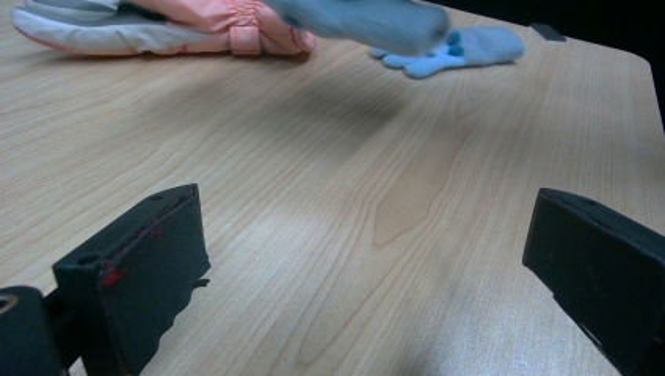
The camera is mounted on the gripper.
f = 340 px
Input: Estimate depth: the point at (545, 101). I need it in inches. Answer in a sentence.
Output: The distance from the camera to the point at (545, 101) is 10.3 inches.
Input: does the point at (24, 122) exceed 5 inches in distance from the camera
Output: yep
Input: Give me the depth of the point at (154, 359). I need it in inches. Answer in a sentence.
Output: The image puts the point at (154, 359) at a depth of 4.4 inches.
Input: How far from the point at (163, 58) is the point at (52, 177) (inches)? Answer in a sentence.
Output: The segment joining the point at (52, 177) and the point at (163, 58) has a length of 5.4 inches.
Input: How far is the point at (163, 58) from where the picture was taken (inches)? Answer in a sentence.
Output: The camera sees the point at (163, 58) at a depth of 10.4 inches.
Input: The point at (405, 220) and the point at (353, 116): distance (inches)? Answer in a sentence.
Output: A string stretched from the point at (405, 220) to the point at (353, 116) would measure 3.6 inches.
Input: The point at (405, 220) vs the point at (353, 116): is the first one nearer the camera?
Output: yep
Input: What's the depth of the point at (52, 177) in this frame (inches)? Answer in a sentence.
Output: The camera is separated from the point at (52, 177) by 6.5 inches.
